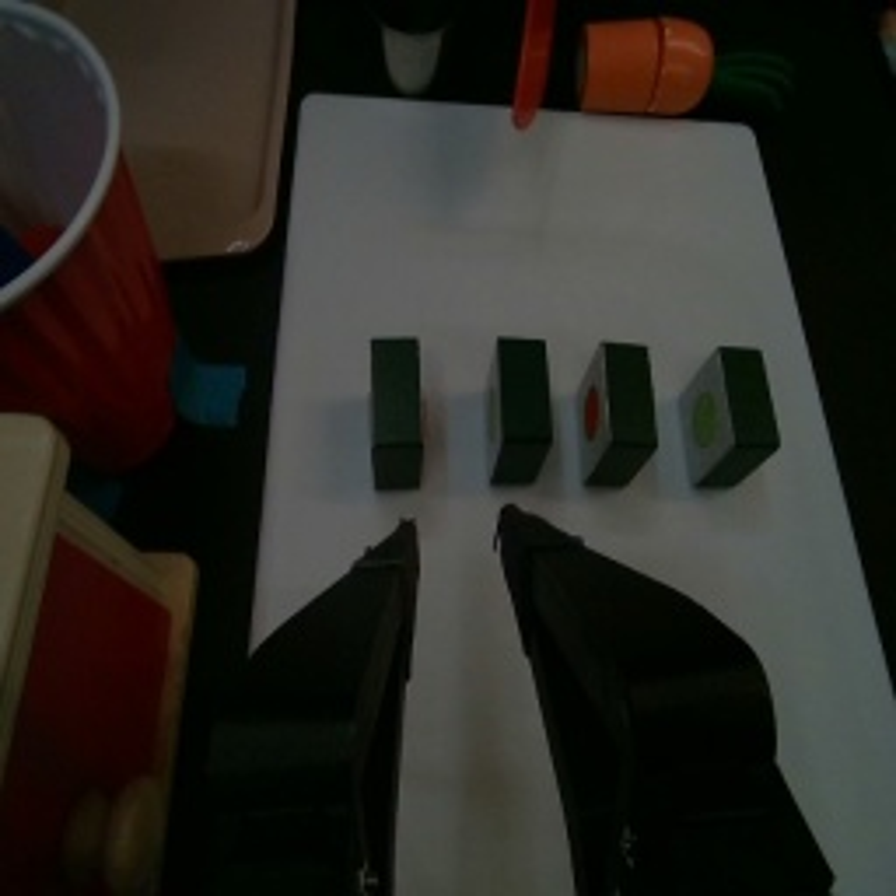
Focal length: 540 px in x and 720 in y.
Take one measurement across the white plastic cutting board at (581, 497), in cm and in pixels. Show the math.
Actual size: about 26.0 cm
Edge pixels: (267, 497), (841, 497)
Size in pixels = 841 - 267 = 574 px
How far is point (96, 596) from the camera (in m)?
0.156
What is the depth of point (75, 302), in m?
0.158
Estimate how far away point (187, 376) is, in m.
0.237
